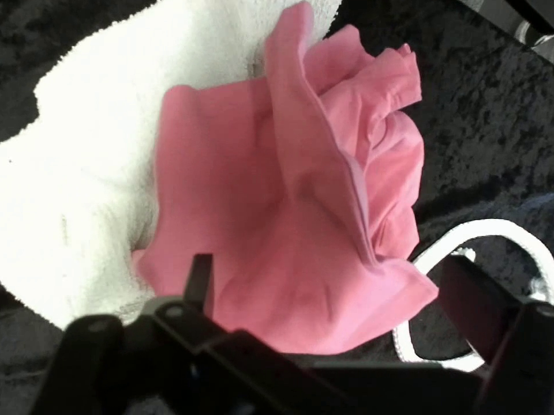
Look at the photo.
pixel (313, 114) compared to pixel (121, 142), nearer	pixel (313, 114)
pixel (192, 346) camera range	10 cm
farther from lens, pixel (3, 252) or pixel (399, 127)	pixel (399, 127)
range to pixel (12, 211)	23 cm
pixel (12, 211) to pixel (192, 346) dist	19 cm
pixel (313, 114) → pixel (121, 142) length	11 cm
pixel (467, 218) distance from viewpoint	38 cm
